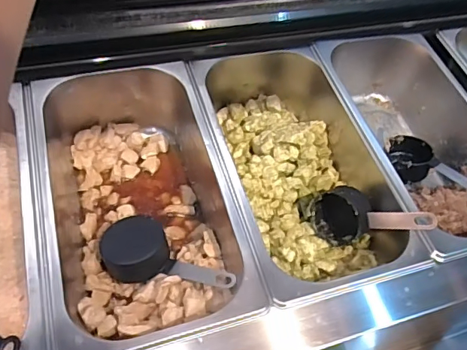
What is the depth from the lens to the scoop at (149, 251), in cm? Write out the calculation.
Edges: (103, 267), (235, 275)
Physical size across the line of sight ≈ 12.9 cm
Apparent size = √((235 − 103)² + (275 − 267)²) = 132 px
Focal length ≈ 460 px
Distance from the camera = focal length × physical size ÷ apparent size = 460 × 12.9 ÷ 132 = 45.0 cm
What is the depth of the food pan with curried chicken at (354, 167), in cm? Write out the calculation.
Edges: (271, 52), (354, 289)
Physical size across the line of sight ≈ 28.1 cm
Apparent size = √((354 − 271)² + (289 − 52)²) = 251 px
Distance from the camera = focal length × physical size ÷ apparent size = 460 × 28.1 ÷ 251 = 51.5 cm
